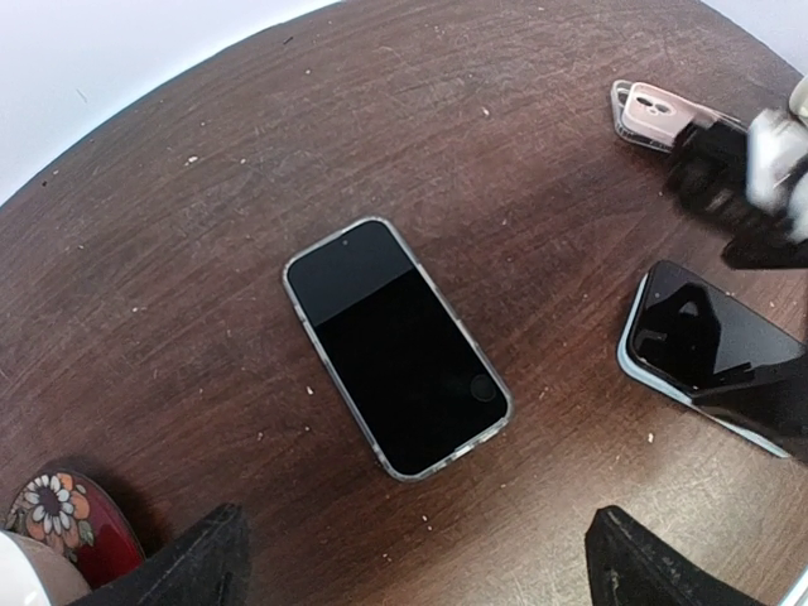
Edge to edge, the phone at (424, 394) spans 7.5 cm.
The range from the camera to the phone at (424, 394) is 21.9 cm.
